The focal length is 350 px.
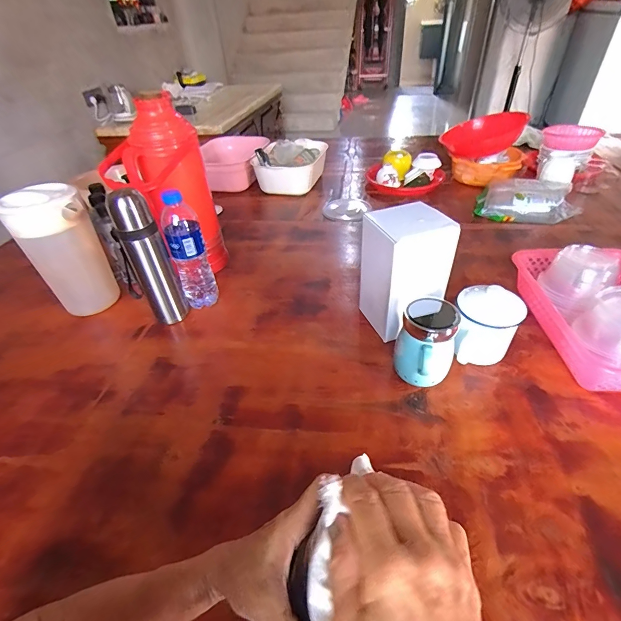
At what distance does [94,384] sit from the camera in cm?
59.1

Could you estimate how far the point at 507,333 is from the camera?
0.540m

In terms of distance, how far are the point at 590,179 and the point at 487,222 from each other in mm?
436

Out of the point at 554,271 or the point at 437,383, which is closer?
the point at 437,383

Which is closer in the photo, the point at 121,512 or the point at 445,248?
the point at 121,512

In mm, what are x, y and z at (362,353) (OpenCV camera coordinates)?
(89, 72, 602)

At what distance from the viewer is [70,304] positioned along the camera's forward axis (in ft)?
2.462

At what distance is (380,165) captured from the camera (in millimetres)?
1228

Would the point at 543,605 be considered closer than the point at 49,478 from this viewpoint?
Yes

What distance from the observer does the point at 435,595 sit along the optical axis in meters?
0.177

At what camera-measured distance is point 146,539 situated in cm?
40.8

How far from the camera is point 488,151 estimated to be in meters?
1.091

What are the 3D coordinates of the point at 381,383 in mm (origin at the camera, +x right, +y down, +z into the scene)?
(110, 114, 550)

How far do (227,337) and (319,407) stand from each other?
0.752 ft

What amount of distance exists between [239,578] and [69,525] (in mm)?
287

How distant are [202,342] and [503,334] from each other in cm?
50.7

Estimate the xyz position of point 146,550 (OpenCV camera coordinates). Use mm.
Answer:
(-186, 272, 401)

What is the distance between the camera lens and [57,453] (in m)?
0.498

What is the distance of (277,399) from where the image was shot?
0.539m

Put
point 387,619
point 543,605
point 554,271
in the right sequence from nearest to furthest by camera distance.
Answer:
point 387,619 < point 543,605 < point 554,271

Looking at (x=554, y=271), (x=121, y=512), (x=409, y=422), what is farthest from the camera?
(x=554, y=271)

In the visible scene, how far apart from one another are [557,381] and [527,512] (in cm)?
22.0

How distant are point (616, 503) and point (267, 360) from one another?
48.5cm
